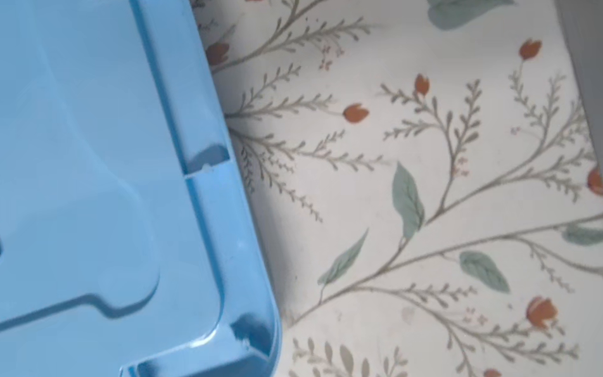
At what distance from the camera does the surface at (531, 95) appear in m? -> 0.180 metres
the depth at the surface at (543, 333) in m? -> 0.190 metres
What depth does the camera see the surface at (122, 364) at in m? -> 0.178 metres
